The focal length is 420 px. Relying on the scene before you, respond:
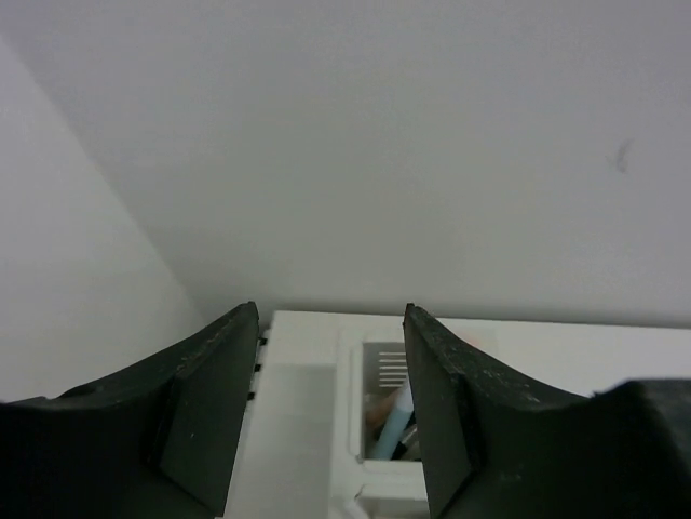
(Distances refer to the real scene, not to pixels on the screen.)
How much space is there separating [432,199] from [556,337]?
0.668ft

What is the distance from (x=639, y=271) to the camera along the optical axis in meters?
0.35

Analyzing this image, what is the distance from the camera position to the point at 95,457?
56 mm

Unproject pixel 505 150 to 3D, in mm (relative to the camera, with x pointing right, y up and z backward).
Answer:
(103, 72, -277)

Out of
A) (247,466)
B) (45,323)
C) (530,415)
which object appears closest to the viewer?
(530,415)

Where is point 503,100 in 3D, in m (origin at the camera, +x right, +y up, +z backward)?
(0.092, 0.095, -0.250)

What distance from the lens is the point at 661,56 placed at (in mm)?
223

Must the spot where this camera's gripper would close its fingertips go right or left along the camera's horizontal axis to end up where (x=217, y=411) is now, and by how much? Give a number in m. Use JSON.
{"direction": "left", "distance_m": 0.026}

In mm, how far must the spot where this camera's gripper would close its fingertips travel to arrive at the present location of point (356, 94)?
161

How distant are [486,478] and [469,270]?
32.4 cm

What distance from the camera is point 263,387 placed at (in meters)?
0.40

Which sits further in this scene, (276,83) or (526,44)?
(276,83)

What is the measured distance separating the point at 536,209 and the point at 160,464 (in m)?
0.30

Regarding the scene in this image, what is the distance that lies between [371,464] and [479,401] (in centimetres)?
19.3

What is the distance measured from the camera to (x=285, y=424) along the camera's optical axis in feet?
1.25

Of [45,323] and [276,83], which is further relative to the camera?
[45,323]

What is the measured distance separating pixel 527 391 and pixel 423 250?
0.960ft

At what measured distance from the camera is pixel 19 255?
0.26 metres

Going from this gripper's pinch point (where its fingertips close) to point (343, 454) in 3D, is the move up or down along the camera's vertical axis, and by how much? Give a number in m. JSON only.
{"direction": "down", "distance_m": 0.092}

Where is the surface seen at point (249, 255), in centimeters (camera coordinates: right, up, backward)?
(-9.2, 0.4, -39.1)

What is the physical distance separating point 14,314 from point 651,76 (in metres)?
0.40

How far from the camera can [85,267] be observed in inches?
12.35

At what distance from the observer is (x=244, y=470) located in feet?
1.18

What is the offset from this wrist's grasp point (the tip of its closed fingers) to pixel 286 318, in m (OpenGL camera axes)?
(-0.059, -0.043, -0.296)

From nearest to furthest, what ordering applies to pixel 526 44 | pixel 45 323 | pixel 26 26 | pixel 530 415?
pixel 530 415
pixel 526 44
pixel 26 26
pixel 45 323

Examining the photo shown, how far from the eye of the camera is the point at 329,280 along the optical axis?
0.41m

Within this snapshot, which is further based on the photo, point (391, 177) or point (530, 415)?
point (391, 177)
